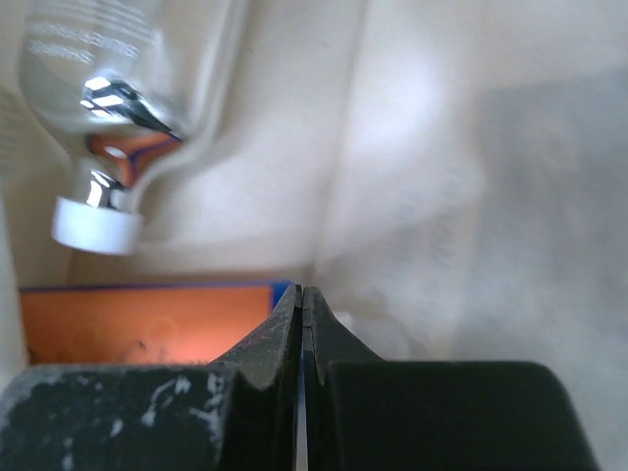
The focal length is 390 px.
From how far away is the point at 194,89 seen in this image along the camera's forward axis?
0.180 m

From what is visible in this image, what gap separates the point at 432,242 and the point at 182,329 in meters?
0.122

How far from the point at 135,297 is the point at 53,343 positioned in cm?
3.4

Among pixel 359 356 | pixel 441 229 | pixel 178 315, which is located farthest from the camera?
pixel 441 229

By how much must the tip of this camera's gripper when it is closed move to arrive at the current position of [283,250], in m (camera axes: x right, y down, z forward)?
(-0.012, -0.014, 0.043)

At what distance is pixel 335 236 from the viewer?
0.627 ft

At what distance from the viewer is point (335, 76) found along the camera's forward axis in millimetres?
195

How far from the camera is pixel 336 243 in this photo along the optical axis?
0.624ft

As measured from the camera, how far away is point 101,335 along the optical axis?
0.148m

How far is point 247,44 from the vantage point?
19.4cm

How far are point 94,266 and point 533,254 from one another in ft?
0.711

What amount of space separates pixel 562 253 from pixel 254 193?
0.155 meters

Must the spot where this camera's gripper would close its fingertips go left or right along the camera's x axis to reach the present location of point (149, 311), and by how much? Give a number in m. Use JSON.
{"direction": "left", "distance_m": 0.060}

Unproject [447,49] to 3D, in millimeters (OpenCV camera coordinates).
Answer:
(68, -95, 192)

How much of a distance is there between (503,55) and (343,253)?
0.421 feet

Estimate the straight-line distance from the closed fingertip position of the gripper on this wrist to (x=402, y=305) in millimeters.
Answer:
63

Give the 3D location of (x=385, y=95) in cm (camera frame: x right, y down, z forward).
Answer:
(3.6, -7.2, 19.3)

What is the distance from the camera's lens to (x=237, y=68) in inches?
7.64

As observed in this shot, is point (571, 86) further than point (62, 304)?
Yes

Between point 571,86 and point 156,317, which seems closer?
point 156,317

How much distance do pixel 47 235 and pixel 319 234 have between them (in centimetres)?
12.9

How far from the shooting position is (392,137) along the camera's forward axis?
19.3 cm

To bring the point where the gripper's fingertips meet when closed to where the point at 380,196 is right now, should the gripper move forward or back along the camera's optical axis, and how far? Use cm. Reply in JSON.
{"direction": "forward", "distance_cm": 4.3}

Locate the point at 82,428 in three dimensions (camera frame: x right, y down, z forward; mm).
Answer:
(-18, 15, 30)

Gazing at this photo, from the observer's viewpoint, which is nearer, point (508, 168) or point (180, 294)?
point (180, 294)

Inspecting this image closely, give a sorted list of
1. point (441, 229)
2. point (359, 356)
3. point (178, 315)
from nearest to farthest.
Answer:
point (359, 356) < point (178, 315) < point (441, 229)

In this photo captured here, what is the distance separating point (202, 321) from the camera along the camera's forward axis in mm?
147
